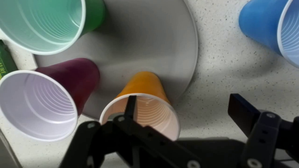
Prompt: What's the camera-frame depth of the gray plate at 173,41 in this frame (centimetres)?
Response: Its depth is about 27.2 centimetres.

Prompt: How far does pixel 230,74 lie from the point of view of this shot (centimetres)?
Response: Pixel 230,74 sits about 29.0 centimetres away.

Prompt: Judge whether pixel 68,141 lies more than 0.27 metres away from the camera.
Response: Yes

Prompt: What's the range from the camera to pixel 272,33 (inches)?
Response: The depth is 6.5 inches.

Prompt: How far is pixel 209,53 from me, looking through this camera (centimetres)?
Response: Maybe 28.0 centimetres.

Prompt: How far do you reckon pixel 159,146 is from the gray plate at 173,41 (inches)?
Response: roughly 8.4 inches

